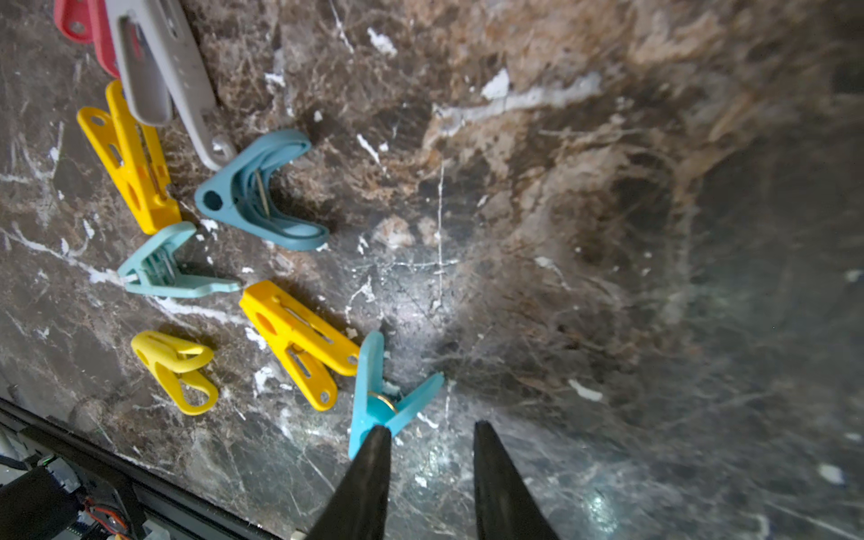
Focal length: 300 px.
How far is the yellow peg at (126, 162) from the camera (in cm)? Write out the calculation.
Actual size ≈ 2.4 cm
Edge pixels: (109, 173), (159, 144)
Size in the image = √((159 − 109)² + (173 − 144)²) = 58 px
Depth = focal length × actual size / size in the image = 300 × 2.4 / 58 = 12.4 cm
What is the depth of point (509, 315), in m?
0.095
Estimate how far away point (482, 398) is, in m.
0.108
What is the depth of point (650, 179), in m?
0.073
